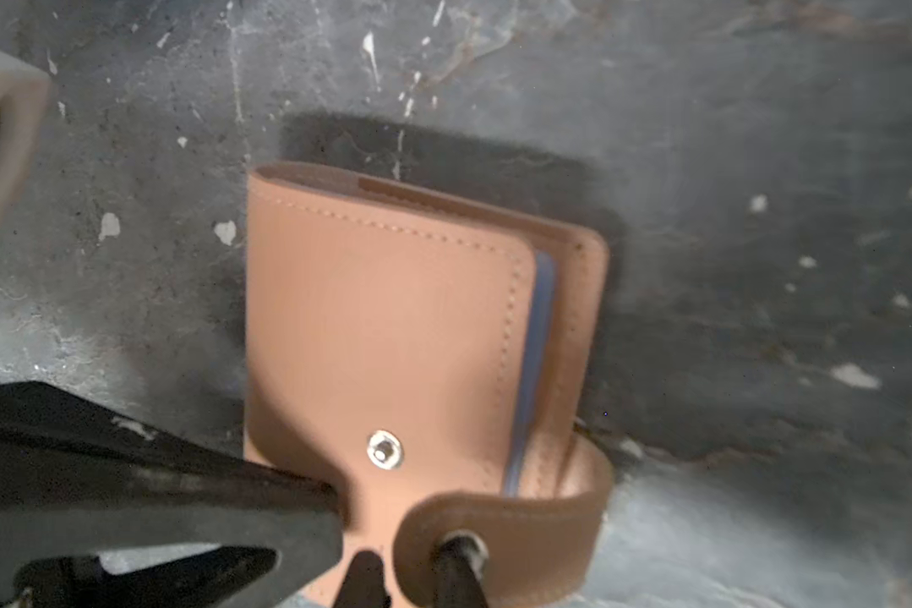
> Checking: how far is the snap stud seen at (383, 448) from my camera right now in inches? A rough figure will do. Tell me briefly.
Looks like 5 inches.
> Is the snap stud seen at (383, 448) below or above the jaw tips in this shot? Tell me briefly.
The snap stud seen at (383, 448) appears above the jaw tips in the shot.
